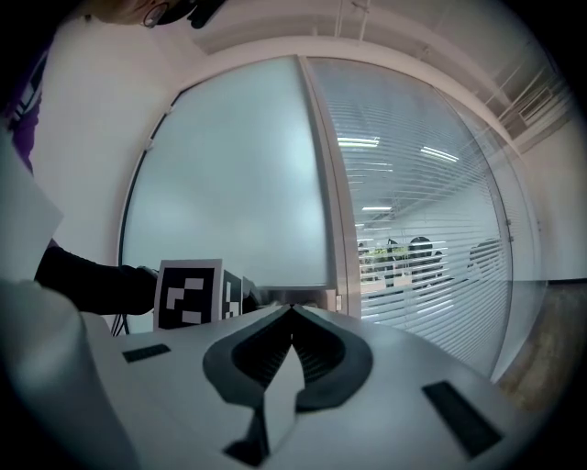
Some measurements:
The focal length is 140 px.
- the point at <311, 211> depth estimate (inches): 13.8
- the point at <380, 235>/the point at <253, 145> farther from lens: point at <253, 145>
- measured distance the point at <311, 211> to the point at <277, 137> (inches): 11.3
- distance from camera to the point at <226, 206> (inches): 14.5
